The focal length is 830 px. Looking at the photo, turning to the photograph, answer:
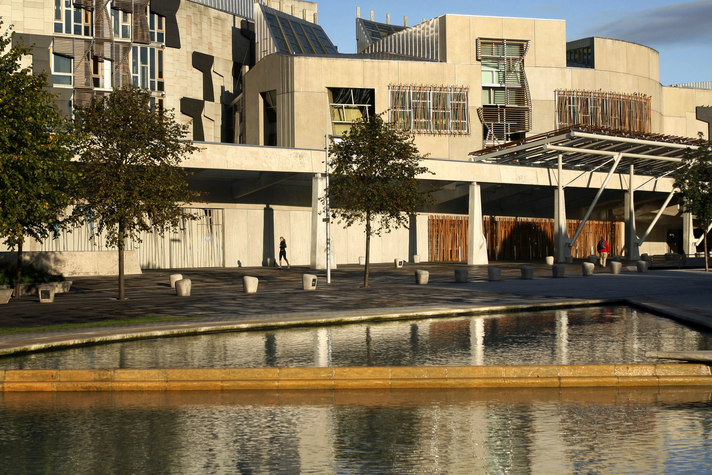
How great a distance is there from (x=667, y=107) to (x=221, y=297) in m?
56.5

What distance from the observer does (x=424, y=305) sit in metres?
24.1

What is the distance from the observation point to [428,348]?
608 inches

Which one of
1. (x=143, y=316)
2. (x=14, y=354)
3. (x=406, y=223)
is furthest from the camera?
(x=406, y=223)

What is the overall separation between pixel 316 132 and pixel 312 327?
1362 inches

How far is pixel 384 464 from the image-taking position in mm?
7846

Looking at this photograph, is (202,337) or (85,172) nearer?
(202,337)

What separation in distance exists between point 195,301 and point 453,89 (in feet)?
114

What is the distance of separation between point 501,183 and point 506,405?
136ft

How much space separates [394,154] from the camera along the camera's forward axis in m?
33.3

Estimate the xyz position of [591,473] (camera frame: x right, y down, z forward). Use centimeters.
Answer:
(212, 212, 757)

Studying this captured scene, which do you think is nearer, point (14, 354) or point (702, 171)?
point (14, 354)

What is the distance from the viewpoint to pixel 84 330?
1754 centimetres

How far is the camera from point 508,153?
49.2 m

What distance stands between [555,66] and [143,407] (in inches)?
2187

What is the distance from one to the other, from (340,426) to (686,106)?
72070 millimetres

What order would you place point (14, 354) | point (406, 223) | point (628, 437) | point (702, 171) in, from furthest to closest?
point (702, 171) > point (406, 223) > point (14, 354) > point (628, 437)

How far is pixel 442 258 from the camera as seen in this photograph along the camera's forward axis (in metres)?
55.0

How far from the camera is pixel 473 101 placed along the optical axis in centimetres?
5714

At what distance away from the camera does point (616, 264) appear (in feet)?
134

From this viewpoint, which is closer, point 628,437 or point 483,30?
point 628,437

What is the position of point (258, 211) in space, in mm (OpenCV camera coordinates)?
(-5672, -1499, 48154)

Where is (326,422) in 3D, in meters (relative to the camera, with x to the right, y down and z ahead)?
(-0.34, 2.15, 9.65)
